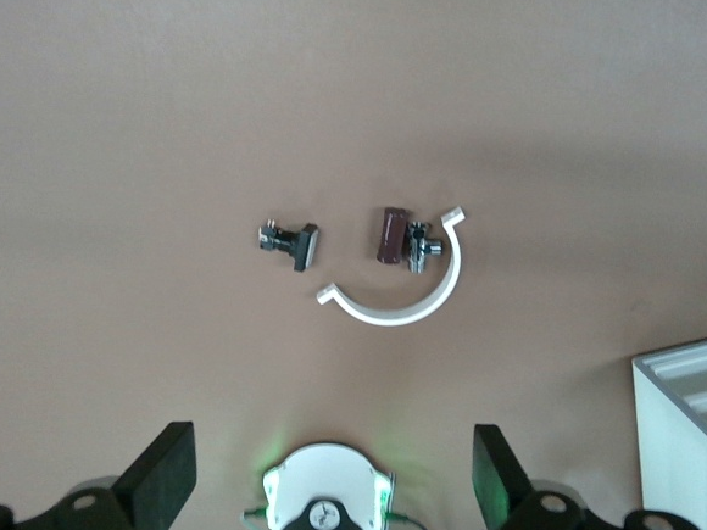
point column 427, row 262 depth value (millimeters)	570
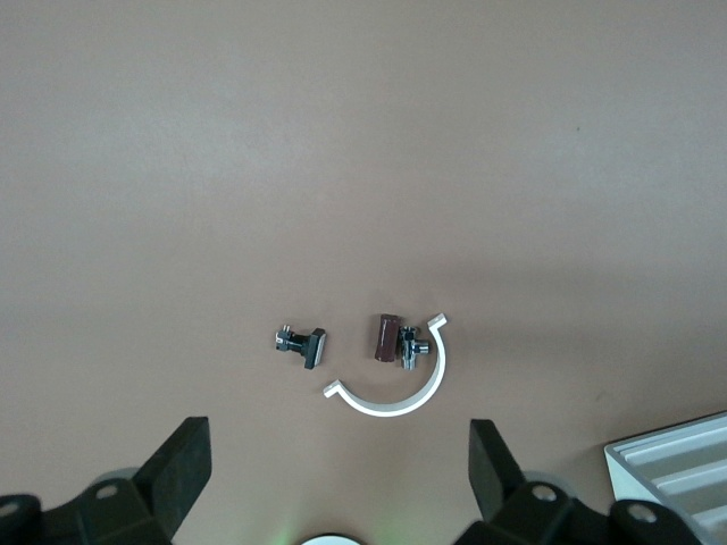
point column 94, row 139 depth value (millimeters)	562
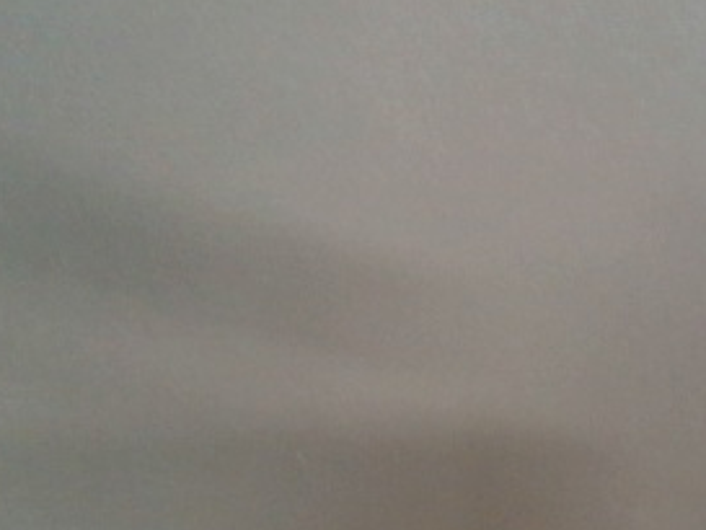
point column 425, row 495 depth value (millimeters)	346
